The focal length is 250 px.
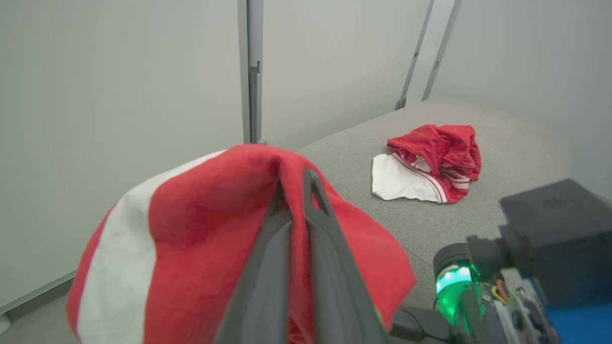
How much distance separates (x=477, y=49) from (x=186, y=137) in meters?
1.295

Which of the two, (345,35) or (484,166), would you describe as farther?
(345,35)

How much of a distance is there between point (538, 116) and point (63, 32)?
155.2 centimetres

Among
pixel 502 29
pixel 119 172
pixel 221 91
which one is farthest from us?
pixel 502 29

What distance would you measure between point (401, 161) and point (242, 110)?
1.564 ft

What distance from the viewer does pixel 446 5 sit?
1128 mm

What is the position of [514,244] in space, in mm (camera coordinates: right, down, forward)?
(71, 25, 82)

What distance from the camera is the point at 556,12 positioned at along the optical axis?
2.804 ft

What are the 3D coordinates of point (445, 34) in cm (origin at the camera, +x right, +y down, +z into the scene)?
(69.8, -69.0, 118.2)

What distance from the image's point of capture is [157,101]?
553 mm

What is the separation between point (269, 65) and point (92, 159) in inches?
19.77

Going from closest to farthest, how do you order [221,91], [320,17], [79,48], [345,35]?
[79,48]
[221,91]
[320,17]
[345,35]

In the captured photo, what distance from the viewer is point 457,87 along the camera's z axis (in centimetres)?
122.0

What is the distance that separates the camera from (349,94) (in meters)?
1.083

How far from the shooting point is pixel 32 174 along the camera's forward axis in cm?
44.5

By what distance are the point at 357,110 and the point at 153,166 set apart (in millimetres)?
917

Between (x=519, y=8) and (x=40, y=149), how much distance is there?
1590 millimetres

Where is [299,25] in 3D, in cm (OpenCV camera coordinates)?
(-2.0, -44.4, 72.4)

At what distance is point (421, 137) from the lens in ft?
1.624

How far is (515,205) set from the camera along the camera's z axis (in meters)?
0.089

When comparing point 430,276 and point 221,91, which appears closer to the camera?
point 430,276

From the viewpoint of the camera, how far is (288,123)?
2.983 ft

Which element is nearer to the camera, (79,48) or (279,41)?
(79,48)
